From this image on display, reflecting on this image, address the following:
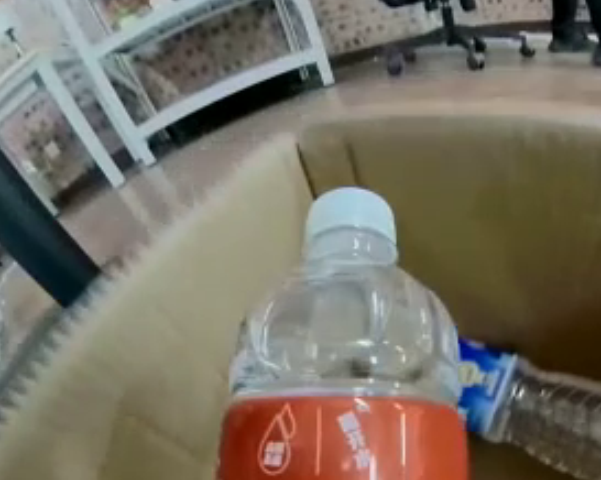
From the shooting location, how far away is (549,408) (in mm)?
151

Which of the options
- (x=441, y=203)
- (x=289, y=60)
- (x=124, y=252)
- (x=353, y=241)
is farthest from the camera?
(x=289, y=60)

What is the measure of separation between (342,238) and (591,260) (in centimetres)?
14.0

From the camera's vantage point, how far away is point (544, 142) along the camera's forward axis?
0.130 m

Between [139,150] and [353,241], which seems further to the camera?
[139,150]

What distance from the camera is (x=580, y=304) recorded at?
145mm

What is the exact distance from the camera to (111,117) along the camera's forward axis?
6.887ft

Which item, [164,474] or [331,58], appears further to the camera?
[331,58]

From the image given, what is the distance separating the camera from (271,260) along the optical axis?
0.206m

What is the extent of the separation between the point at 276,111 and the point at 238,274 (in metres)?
1.498

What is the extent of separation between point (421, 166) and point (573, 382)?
16.4 cm

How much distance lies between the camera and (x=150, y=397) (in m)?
0.145

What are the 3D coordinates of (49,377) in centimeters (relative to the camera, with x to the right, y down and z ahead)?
(-10.6, 4.9, 11.4)

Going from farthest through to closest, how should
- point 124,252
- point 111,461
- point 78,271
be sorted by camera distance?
point 124,252 > point 78,271 > point 111,461

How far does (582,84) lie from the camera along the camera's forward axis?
2.818 feet

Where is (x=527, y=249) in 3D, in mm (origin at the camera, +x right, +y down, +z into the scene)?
(119, -1, 156)

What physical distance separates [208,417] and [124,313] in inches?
3.17

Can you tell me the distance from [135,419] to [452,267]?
0.645ft

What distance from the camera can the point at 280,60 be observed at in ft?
5.425

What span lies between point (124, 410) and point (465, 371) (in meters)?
0.199

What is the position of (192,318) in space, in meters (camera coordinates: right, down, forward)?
(-0.056, 0.038, 0.165)

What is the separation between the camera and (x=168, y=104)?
2190 mm

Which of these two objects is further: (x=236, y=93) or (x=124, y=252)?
(x=236, y=93)
